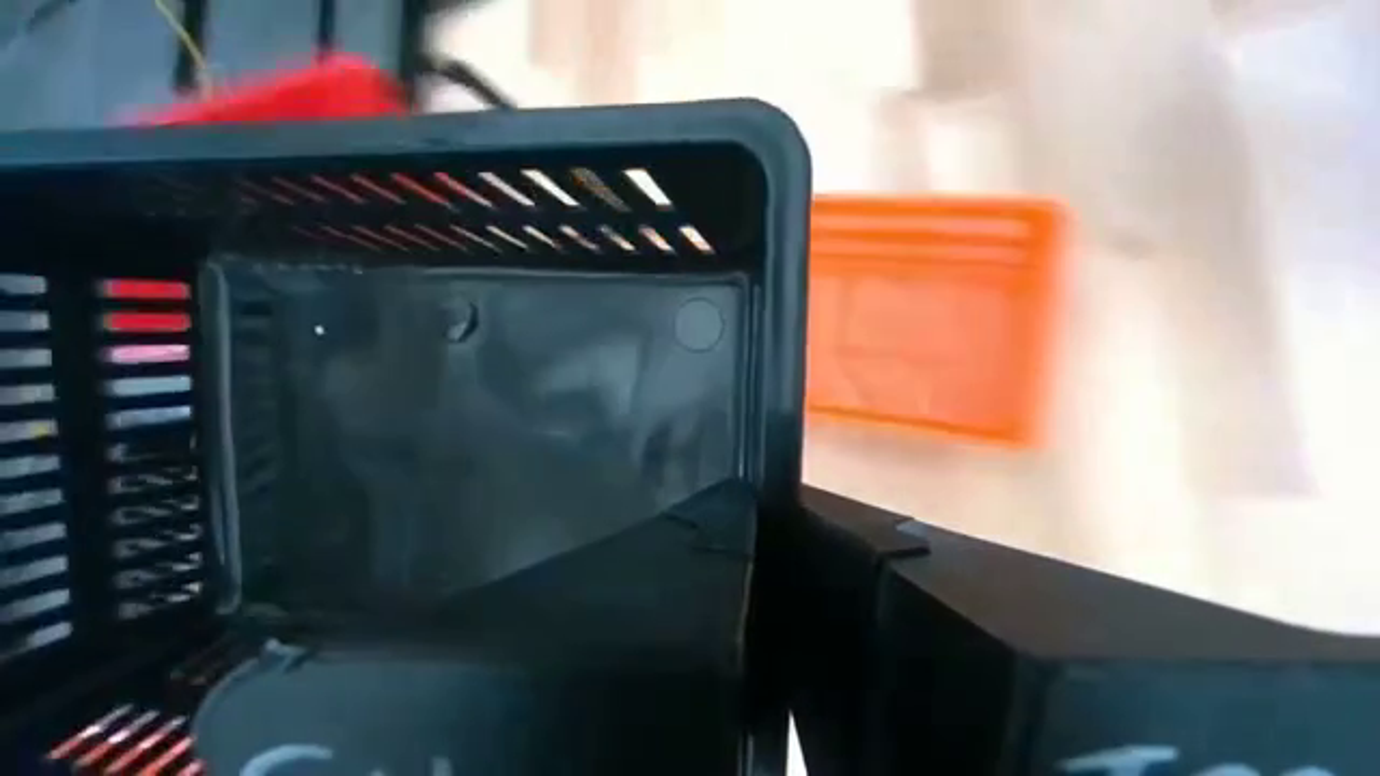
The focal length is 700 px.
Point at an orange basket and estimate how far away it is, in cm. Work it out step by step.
Position in the image: (932, 268)
Edges: (916, 426), (939, 199)
Size in the image = √((939 - 916)² + (426 - 199)²) = 228 px
True size ≈ 12.3 cm
Distance from the camera = focal length × true size / size in the image = 700 × 12.3 / 228 = 37.8 cm
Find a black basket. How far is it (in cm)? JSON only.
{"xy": [404, 348], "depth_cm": 20.3}
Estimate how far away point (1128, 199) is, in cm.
33.7
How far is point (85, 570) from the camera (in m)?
0.190
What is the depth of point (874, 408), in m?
0.366
